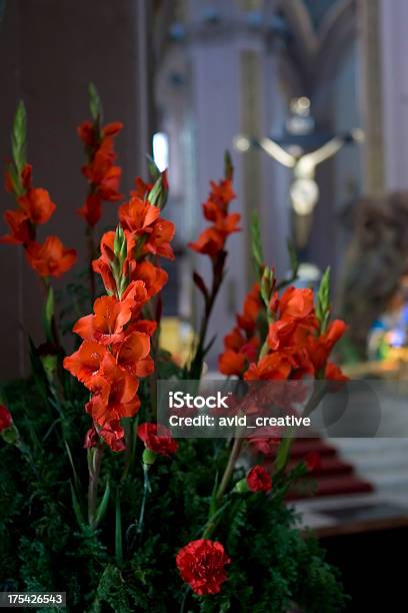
which is deeper the red gladiolus flower at column 99, row 168 or the green stem at column 94, row 482
(A) the red gladiolus flower (B) the green stem

A

depth from camera for the red carnation at column 203, row 566
(A) 167 centimeters (B) 236 centimeters (C) 333 centimeters

A

Guess how far the spot at pixel column 25, row 94 is from the lens.
(A) 246 centimeters (B) 154 centimeters

A

How far is the spot at pixel column 27, row 44 from where the picture was taken?
(A) 461 centimeters (B) 133 centimeters (C) 72 centimeters (D) 248 centimeters

D

